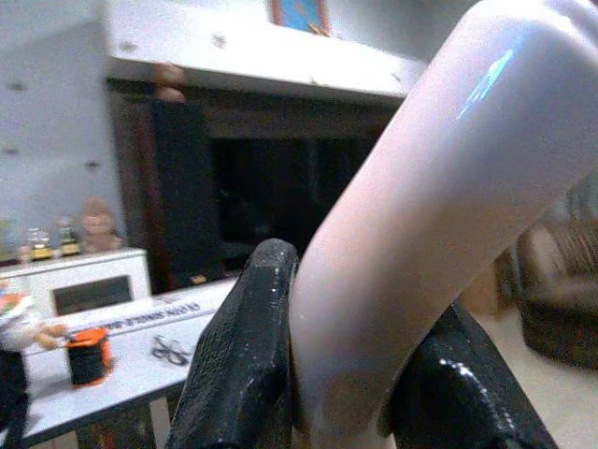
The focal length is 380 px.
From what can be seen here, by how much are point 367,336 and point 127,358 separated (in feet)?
2.89

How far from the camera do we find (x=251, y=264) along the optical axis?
74 millimetres

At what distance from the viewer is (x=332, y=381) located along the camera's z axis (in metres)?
0.06

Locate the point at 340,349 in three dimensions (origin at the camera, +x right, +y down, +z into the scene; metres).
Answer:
(0.007, 0.021, 0.060)

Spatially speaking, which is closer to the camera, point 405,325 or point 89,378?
point 405,325

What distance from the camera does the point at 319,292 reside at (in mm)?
62

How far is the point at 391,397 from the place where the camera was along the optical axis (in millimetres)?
64

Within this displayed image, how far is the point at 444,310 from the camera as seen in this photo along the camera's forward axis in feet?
0.20

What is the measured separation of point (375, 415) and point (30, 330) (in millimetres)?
695

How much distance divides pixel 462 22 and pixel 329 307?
0.05m

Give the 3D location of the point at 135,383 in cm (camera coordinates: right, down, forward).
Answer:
(-29.7, 29.9, 69.4)

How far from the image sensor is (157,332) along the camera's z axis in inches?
36.42

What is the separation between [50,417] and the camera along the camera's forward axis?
1.995 ft

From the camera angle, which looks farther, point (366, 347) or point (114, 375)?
point (114, 375)

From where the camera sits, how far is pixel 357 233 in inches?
2.33

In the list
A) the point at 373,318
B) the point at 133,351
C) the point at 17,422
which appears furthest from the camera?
the point at 133,351

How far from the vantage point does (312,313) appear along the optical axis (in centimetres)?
6.2

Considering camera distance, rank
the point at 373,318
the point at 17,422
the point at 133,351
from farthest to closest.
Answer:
1. the point at 133,351
2. the point at 17,422
3. the point at 373,318

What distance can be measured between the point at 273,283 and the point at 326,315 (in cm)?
1.2

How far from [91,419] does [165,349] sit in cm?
23.2

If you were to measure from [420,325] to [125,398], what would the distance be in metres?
0.72

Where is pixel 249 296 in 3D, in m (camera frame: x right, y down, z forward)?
(-0.008, 0.013, 0.063)

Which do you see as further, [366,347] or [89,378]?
[89,378]
